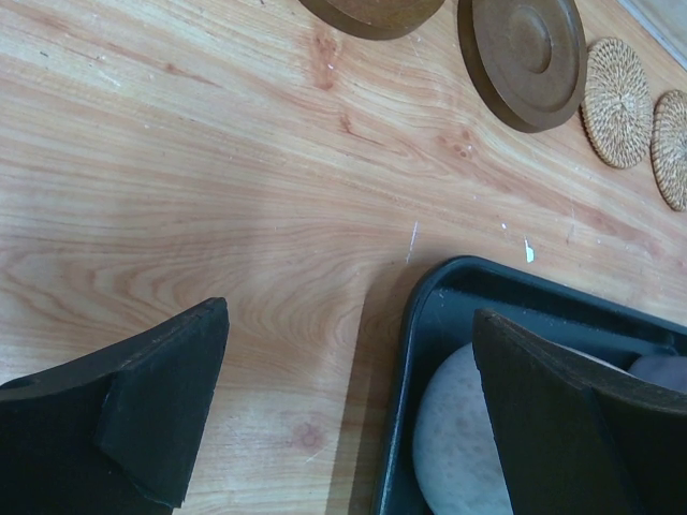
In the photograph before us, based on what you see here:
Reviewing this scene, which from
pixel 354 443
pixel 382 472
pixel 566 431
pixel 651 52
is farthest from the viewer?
pixel 651 52

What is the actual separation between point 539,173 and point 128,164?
23.4 cm

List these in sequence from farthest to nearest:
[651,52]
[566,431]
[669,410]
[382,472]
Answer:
[651,52], [382,472], [566,431], [669,410]

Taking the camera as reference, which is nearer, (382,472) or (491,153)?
(382,472)

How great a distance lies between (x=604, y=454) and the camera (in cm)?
7.0

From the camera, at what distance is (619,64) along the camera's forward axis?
31.0 centimetres

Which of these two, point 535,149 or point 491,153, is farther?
point 535,149

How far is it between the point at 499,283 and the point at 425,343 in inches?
1.96

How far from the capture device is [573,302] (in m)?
0.25

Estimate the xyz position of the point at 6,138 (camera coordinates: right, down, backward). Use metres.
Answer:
(-0.108, -0.038, -0.130)

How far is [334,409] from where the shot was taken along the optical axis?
0.614 feet

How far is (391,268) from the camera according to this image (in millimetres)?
205

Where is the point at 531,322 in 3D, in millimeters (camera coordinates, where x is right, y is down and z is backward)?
(112, 38, -258)

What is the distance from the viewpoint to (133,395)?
0.282 ft

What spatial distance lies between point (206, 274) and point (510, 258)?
0.18 meters

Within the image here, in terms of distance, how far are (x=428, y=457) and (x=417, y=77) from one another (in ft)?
0.60

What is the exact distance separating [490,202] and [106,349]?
209 mm

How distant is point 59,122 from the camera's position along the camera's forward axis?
137 mm

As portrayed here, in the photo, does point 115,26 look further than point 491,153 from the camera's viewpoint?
No

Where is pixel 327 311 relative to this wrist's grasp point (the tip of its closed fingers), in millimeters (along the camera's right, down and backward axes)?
(-9, 4, -38)

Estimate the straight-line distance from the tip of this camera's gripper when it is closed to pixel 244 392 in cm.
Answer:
5.6

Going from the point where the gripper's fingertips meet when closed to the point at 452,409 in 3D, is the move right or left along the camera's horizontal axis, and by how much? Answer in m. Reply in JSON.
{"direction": "right", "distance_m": 0.041}

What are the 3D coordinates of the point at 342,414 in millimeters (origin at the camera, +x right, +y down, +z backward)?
(-3, 69, -189)

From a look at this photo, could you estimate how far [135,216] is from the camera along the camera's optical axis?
0.486 ft

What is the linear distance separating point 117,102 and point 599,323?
0.31 m

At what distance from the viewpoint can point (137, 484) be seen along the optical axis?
0.292 feet

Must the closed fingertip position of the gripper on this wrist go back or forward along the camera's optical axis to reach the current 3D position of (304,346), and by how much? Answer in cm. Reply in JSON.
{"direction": "forward", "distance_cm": 3.1}
